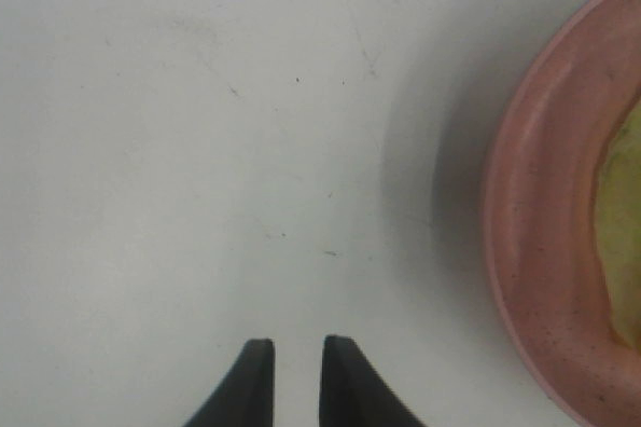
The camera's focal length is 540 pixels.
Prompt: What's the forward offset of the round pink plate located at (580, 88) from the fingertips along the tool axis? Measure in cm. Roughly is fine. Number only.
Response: 14

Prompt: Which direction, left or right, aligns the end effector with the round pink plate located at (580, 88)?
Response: right

